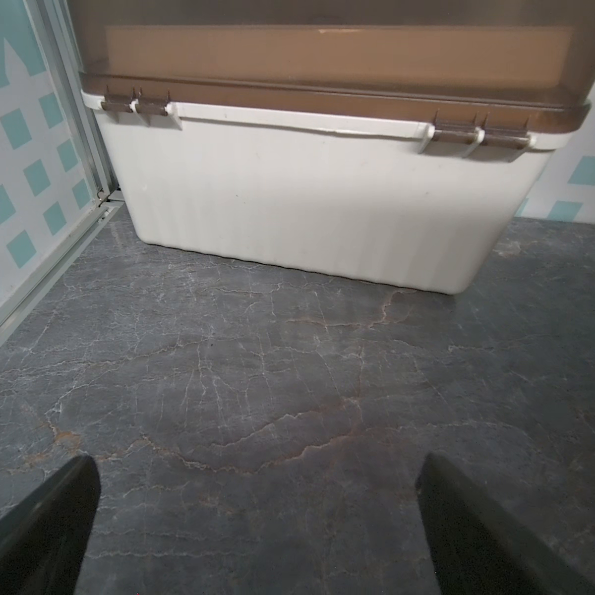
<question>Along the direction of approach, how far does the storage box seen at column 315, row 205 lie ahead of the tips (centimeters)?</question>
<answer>18.2 centimeters.</answer>
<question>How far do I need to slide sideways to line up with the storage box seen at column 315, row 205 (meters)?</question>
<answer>0.045 meters right.</answer>
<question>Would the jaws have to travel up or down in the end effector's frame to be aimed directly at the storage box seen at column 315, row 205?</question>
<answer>Up.</answer>
